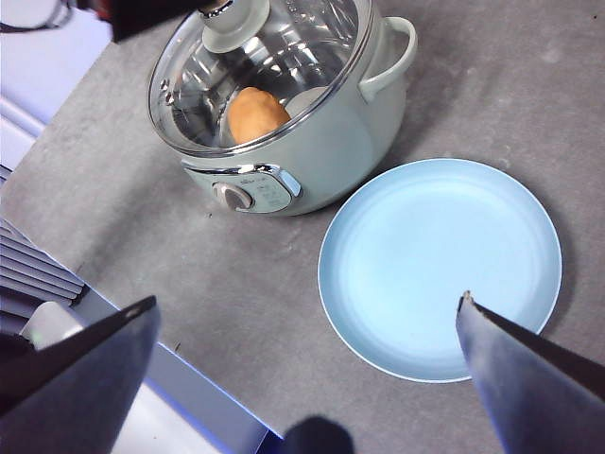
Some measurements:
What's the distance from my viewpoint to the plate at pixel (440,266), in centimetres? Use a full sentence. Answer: Looking through the camera, the plate at pixel (440,266) is about 38.3 centimetres away.
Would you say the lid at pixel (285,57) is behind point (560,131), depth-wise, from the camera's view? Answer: Yes
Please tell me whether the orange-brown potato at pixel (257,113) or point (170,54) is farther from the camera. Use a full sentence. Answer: Seen from the camera, of the orange-brown potato at pixel (257,113) and point (170,54) the further one is point (170,54).
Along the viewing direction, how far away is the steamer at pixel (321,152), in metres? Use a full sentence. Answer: From the lens, the steamer at pixel (321,152) is about 0.377 metres away.
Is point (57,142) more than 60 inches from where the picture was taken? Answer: No
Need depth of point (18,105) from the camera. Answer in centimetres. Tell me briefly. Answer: The z-distance from the camera to point (18,105) is 132.7 centimetres.
